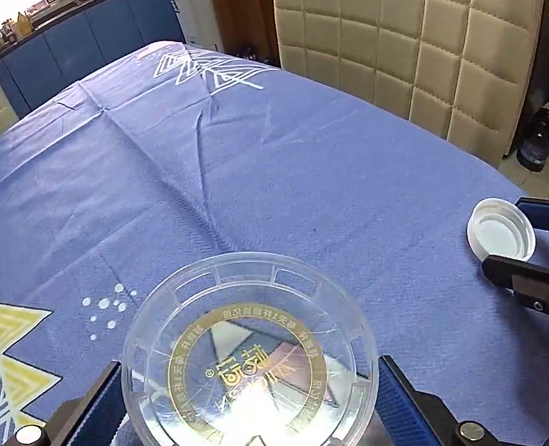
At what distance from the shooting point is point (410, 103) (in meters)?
0.417

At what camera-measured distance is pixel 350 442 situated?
0.096 meters

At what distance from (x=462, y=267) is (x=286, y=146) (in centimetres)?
14.1

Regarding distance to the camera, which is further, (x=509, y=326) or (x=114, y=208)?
(x=114, y=208)

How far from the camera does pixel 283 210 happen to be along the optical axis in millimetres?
199

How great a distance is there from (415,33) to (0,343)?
49.9 cm

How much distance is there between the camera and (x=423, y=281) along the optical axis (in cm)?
15.6

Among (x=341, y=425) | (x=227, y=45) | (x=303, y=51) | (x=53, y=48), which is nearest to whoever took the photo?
(x=341, y=425)

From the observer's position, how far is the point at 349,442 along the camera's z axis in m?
0.096

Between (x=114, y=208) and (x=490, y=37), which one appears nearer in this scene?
(x=114, y=208)

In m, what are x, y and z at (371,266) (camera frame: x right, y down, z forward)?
(0.048, 0.020, 0.166)

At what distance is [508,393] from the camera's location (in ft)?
0.369

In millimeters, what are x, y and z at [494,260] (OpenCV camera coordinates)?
(104, 14, 140)

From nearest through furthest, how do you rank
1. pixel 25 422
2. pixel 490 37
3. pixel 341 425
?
pixel 341 425, pixel 25 422, pixel 490 37

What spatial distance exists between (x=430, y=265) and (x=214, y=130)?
7.39 inches

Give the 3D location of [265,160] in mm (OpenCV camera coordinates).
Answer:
(-6, -42, 232)

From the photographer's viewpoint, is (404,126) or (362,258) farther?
(404,126)

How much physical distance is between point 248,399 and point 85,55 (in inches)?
121.17

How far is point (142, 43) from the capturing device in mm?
2581

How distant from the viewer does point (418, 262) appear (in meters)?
0.164

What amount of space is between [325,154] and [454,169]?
8.8cm

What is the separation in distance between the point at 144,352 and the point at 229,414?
0.039 meters

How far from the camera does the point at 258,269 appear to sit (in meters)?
0.148
